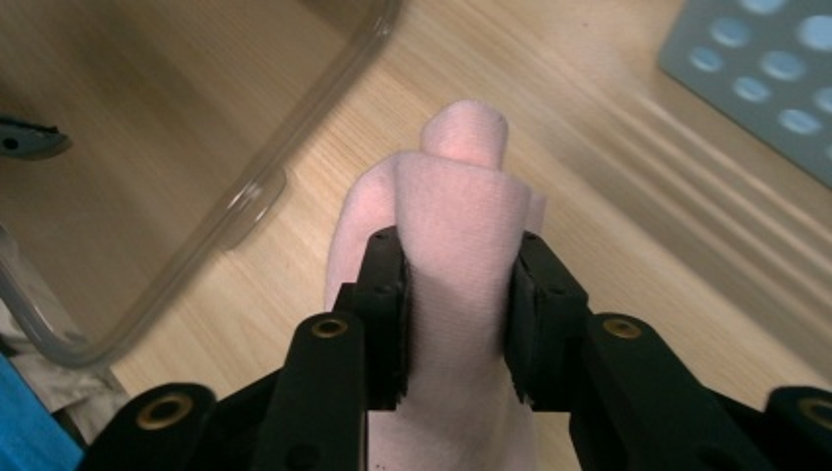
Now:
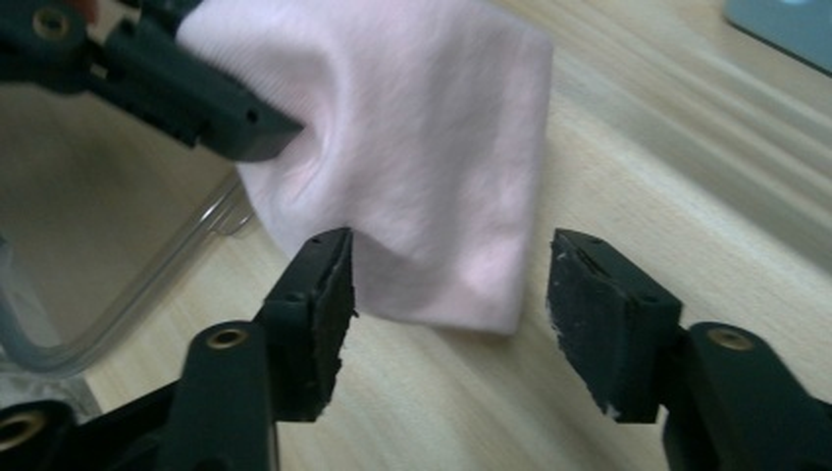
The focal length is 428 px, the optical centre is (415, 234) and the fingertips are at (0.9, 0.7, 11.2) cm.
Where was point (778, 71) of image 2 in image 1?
[698, 116]
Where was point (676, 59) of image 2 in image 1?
[616, 100]
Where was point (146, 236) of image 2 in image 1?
[153, 248]
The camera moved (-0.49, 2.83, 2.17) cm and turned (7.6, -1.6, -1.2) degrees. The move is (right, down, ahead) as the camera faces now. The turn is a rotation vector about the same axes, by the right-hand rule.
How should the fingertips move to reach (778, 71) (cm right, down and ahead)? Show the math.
Match in image 1: (698, 116)
Lens distortion: small
Without the rotation = (698, 116) rotated by (-7.6, 1.6, 1.2) degrees = (710, 180)
Parallax in y = 180 - 71 = 109 px
Pixels from centre = 180 - 234 = -54 px
Depth = (focal length * move down - pixels from centre * move ahead) / parallax = (428 * 2.83 - (-54) * 2.17) / 109 = (1211.24 - (-117.18)) / 109 = 1328.42 / 109 = 12.2 cm
Right of the camera = (x - centre x) * depth / focal length = (778 - 415) * 12.2 / 428 = 10.3 cm
Down from the camera = (y - centre y) * depth / focal length = (71 - 234) * 12.2 / 428 = -4.6 cm
Offset = (right, down, depth) - fingertips = (10.3, -4.6, 12.2) - (0.9, 0.7, 11.2) = (9.4, -5.3, 1.0) cm
Would the fingertips close on that exact spot? no
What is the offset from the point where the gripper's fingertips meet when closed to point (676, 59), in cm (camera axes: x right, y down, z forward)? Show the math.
Match in image 1: (616, 100)
Lens distortion: small
Without the rotation = (616, 100) rotated by (-7.6, 1.6, 1.2) degrees = (626, 163)
Parallax in y = 163 - 59 = 104 px
Pixels from centre = 163 - 234 = -71 px
Depth = (focal length * move down - pixels from centre * move ahead) / parallax = (428 * 2.83 - (-71) * 2.17) / 104 = (1211.24 - (-154.07)) / 104 = 1365.31 / 104 = 13.1 cm
Right of the camera = (x - centre x) * depth / focal length = (676 - 415) * 13.1 / 428 = 8.0 cm
Down from the camera = (y - centre y) * depth / focal length = (59 - 234) * 13.1 / 428 = -5.4 cm
Offset = (right, down, depth) - fingertips = (8.0, -5.4, 13.1) - (0.9, 0.7, 11.2) = (7.1, -6.1, 1.9) cm
Would the fingertips close on that exact spot? no
